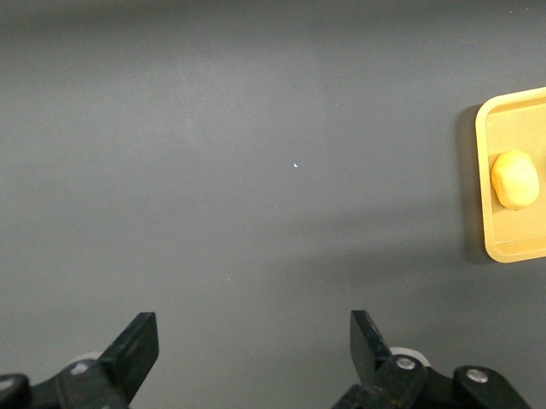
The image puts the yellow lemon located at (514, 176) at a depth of 486 mm.
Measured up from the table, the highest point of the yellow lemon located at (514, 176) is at 51 mm.
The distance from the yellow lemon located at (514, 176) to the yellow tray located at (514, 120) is 99 mm.
